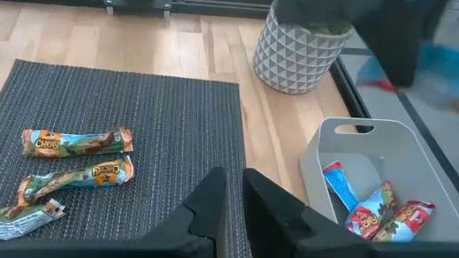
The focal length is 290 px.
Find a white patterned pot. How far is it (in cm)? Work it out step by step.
Pixel: (296, 54)
Edge pixels: (258, 42), (330, 64)
Apparent span = √((330 - 258)² + (64 - 42)²) = 75 px
True span ≈ 11.9 cm
Depth = focal length × true span / apparent span = 290 × 11.9 / 75 = 46.0 cm
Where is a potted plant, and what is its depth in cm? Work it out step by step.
Pixel: (306, 33)
Edge pixels: (266, 18), (342, 47)
Apparent span = √((342 - 266)² + (47 - 18)²) = 81 px
True span ≈ 12.1 cm
Depth = focal length × true span / apparent span = 290 × 12.1 / 81 = 43.3 cm
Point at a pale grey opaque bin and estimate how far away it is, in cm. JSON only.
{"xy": [380, 155], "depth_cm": 42.3}
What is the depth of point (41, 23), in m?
0.51
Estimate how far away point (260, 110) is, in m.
0.47
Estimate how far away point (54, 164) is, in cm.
36.7
